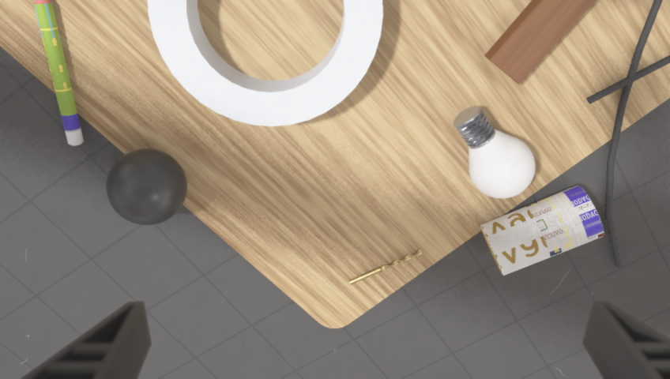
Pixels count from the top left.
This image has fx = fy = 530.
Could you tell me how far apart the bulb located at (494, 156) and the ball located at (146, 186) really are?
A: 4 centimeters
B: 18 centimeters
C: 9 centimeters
B
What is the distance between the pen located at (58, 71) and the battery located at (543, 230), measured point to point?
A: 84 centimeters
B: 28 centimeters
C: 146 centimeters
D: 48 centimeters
B
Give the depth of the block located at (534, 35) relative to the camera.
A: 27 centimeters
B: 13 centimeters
A
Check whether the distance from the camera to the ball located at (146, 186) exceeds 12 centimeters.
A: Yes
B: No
A
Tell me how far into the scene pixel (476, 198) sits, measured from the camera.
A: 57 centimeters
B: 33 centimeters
B
